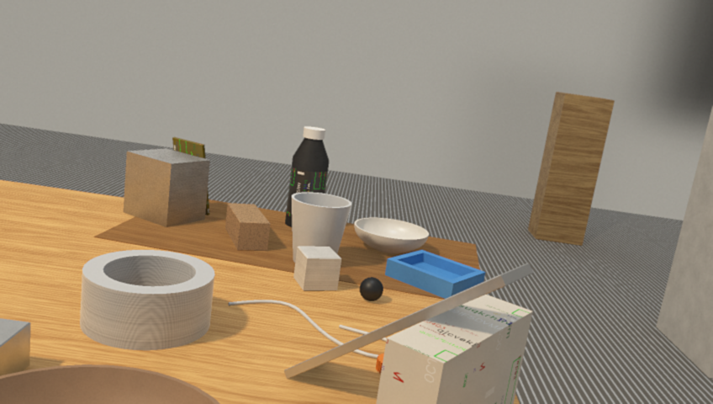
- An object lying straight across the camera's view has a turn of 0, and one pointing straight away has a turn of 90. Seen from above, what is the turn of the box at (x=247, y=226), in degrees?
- ~70°.
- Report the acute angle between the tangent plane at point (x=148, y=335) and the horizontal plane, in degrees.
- ~90°.
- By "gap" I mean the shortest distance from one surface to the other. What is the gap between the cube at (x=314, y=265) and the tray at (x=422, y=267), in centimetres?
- ~7.8 centimetres.
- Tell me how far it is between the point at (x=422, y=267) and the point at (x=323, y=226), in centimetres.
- ~14.0 centimetres.
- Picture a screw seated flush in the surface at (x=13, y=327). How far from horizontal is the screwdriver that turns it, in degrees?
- ~89°.
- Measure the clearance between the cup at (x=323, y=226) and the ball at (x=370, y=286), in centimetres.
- ~8.2 centimetres.
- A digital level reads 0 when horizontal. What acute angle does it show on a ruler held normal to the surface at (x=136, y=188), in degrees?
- ~0°.
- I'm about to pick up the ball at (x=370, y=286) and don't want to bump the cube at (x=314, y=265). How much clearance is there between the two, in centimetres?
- ~2.5 centimetres.
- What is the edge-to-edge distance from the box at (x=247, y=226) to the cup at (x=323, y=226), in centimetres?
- ~3.1 centimetres.
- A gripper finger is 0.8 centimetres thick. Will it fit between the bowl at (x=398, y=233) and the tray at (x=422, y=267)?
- Yes.
